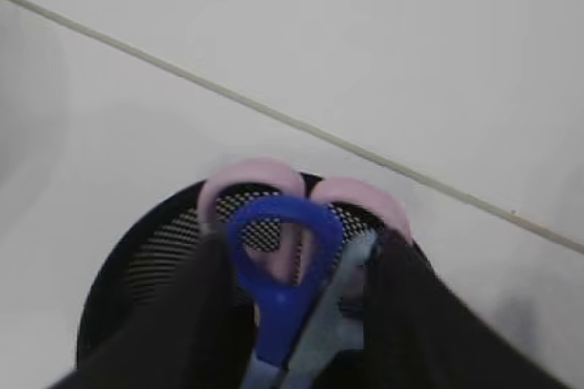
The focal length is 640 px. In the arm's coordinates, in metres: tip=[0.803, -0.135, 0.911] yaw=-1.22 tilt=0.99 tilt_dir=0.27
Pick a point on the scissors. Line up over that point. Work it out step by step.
Scissors: pixel (281, 270)
Spot straight below the gripper: (280, 297)
Offset right in the picture ≈ 0.001 m
Offset up in the picture ≈ 0.006 m
Picture right, in the arm's axes = (cos(yaw), sin(yaw)) = (cos(-1.22), sin(-1.22)) = (0.344, -0.939)
Picture up, in the arm's axes = (-sin(yaw), cos(yaw)) = (0.939, 0.344)
Move = offset right × picture right + offset up × picture up = 0.001 × (0.344, -0.939) + 0.006 × (0.939, 0.344) = (0.006, 0.001) m
Goal = tip + move = (0.803, -0.135) + (0.006, 0.001) = (0.809, -0.134) m
Distance to move = √(0.006² + 0.001²) = 0.006 m
Lined up before the move (within 0.02 m)? 0.006 < 0.02, so yes
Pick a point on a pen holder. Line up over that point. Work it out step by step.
Pen holder: pixel (145, 265)
Spot straight below the gripper: (280, 297)
Offset right in the picture ≈ -0.031 m
Offset up in the picture ≈ 0.009 m
Picture right, in the arm's axes = (cos(yaw), sin(yaw)) = (cos(-1.22), sin(-1.22)) = (0.344, -0.939)
Picture up, in the arm's axes = (-sin(yaw), cos(yaw)) = (0.939, 0.344)
Move = offset right × picture right + offset up × picture up = -0.031 × (0.344, -0.939) + 0.009 × (0.939, 0.344) = (-0.002, 0.032) m
Goal = tip + move = (0.803, -0.135) + (-0.002, 0.032) = (0.801, -0.103) m
Distance to move = √((-0.002)² + 0.032²) = 0.032 m
Lined up before the move (within 0.02 m)? 0.032 ≥ 0.02, so no
